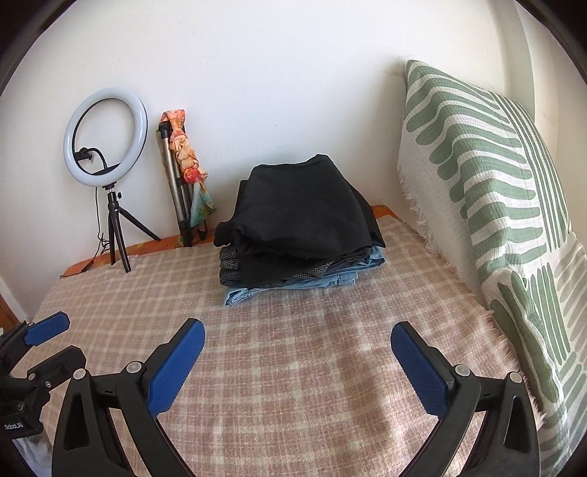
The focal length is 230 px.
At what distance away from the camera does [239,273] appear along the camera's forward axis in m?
0.32

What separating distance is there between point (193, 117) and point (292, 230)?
38.6 cm

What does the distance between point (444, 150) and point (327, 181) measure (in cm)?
27.6

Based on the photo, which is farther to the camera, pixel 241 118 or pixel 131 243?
pixel 131 243

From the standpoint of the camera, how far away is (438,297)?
31.4cm

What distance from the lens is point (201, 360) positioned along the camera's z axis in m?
0.27

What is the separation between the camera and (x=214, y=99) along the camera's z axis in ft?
1.30

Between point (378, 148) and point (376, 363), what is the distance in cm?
50.1

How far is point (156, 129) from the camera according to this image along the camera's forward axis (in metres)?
0.41

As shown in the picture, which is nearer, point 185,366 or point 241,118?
point 185,366

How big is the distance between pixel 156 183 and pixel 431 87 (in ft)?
2.30

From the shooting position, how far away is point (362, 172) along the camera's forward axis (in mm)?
547

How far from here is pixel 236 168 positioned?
0.50 metres

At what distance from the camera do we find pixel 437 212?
39.4 centimetres

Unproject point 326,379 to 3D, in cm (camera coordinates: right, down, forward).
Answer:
(3.7, 14.8, 23.3)

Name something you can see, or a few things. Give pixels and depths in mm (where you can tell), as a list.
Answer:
- ring light (106, 135)
- pink checked blanket (293, 367): 252 mm
- folded stand (177, 177): 427 mm
- green striped pillow (488, 205)

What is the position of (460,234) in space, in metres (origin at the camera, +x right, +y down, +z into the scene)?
(0.329, -0.037, 0.361)

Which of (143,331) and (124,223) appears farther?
(124,223)
